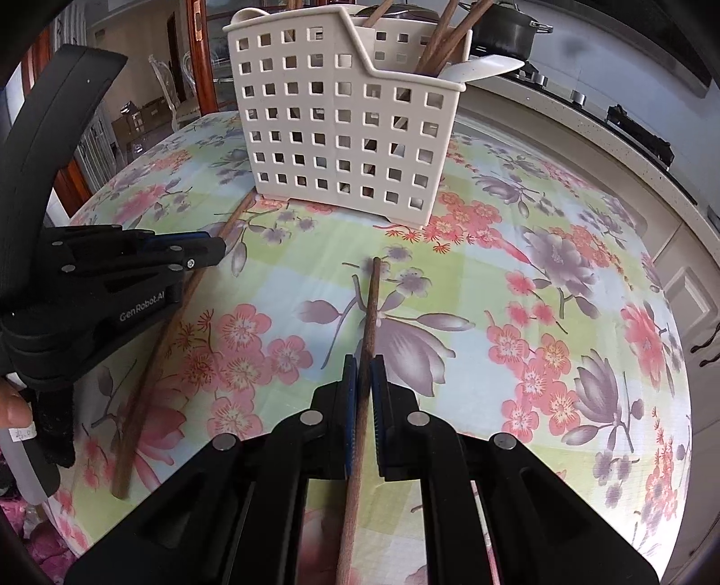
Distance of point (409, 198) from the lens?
17.4 cm
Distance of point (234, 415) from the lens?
11.5 cm
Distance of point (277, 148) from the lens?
17.1 cm
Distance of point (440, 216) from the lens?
20.8 cm
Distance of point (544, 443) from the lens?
10.8 cm
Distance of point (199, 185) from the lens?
23.6 cm
